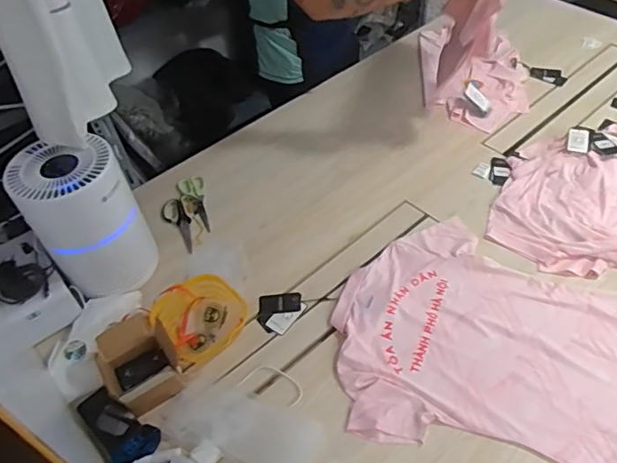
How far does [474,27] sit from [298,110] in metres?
0.557

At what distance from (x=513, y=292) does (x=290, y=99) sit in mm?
892

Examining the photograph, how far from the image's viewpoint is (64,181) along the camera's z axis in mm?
939

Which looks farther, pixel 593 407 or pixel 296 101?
pixel 296 101

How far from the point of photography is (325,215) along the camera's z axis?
4.114ft

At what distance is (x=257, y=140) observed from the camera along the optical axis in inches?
57.54

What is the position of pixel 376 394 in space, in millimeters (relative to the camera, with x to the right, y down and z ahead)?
(126, 301, 948)

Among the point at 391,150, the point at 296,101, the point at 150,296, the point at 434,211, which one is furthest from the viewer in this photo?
the point at 296,101

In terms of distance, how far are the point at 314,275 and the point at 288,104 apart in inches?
25.13

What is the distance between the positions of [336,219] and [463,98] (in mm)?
588

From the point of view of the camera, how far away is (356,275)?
3.673 ft

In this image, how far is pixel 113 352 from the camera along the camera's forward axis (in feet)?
3.243

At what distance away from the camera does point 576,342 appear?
38.32 inches

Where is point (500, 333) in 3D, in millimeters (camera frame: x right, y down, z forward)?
(372, 199, 989)

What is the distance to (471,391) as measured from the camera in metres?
0.909

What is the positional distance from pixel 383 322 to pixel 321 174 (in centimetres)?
45.6

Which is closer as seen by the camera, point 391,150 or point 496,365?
point 496,365

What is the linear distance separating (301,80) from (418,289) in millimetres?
776

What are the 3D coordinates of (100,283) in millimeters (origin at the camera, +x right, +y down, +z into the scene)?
(-434, 108, 1097)

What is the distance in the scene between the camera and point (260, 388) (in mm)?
984

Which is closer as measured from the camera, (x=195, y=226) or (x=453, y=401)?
(x=453, y=401)

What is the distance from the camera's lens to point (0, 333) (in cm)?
101.9

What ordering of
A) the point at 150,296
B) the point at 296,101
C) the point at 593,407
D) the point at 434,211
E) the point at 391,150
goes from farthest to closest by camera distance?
the point at 296,101 > the point at 391,150 > the point at 434,211 > the point at 150,296 > the point at 593,407
